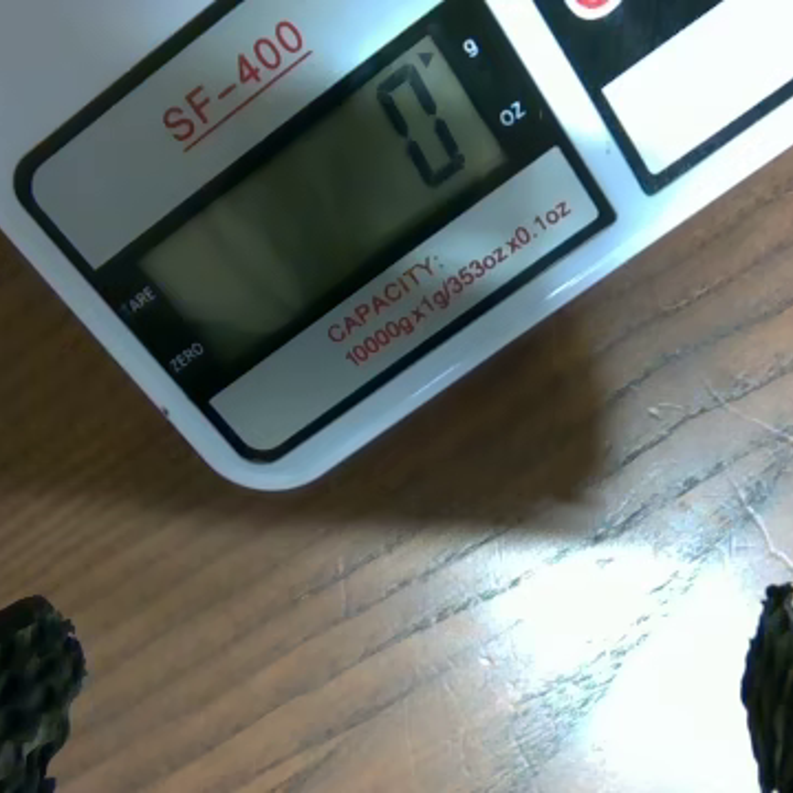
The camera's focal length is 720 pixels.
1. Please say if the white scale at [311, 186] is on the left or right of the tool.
Left
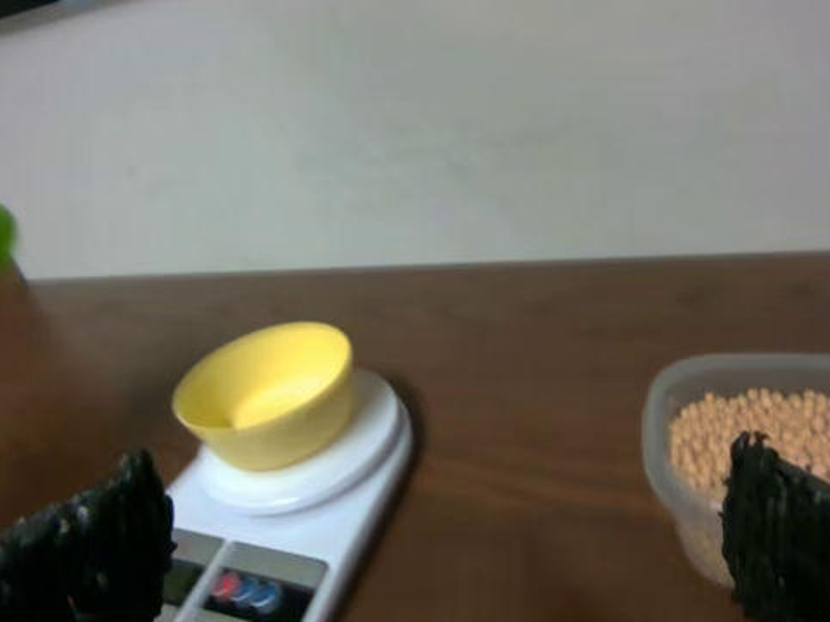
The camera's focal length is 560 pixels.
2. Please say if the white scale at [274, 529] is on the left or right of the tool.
Left
